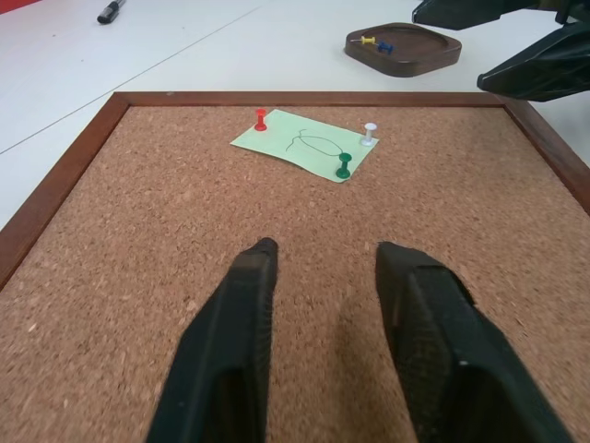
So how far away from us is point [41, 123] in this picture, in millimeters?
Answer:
roughly 263 mm
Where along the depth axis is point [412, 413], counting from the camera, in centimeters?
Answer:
roughly 9.1 cm
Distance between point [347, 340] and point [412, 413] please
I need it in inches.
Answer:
roughly 1.6 in
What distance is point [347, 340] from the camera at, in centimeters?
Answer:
roughly 13.1 cm
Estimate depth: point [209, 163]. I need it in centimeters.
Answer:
roughly 20.7 cm
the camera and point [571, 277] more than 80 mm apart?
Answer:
yes
